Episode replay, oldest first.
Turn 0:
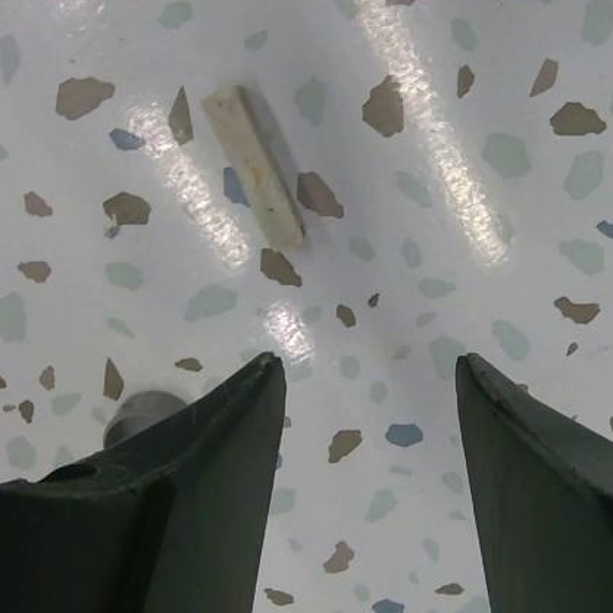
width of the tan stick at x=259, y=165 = 1.3 cm
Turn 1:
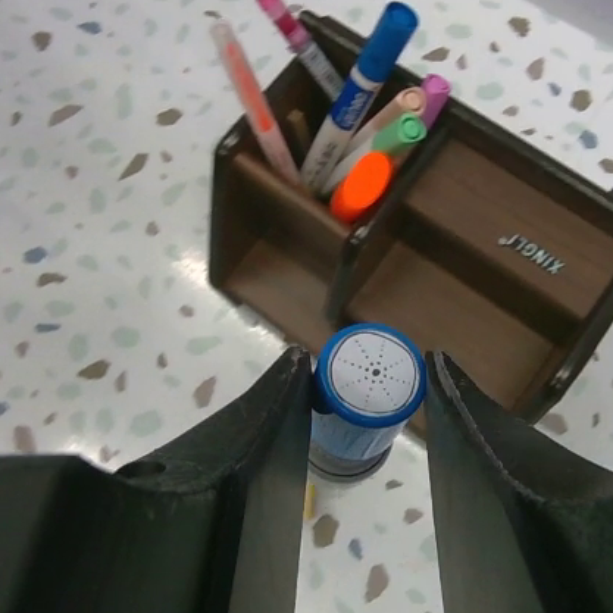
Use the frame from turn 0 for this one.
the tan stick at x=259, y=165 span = 5.3 cm
